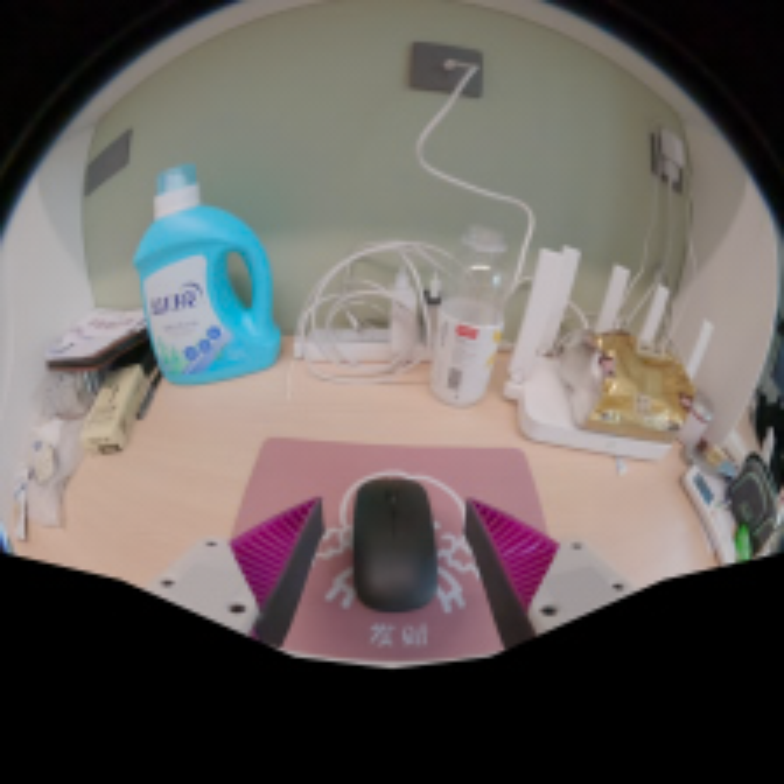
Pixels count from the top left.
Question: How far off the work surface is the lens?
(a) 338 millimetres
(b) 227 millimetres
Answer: (b) 227 millimetres

